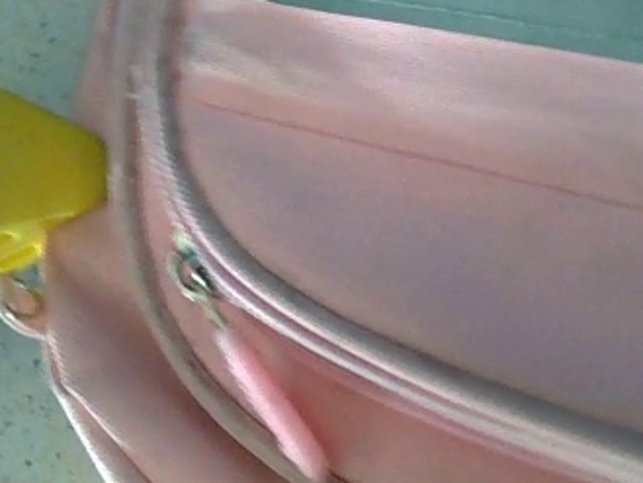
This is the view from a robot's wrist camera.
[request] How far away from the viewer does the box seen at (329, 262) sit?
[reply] not in view
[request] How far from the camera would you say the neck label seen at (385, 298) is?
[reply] no neck label in view
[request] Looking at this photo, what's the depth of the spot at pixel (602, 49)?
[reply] 114 mm
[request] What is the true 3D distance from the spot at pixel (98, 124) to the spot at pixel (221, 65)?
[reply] 43 mm
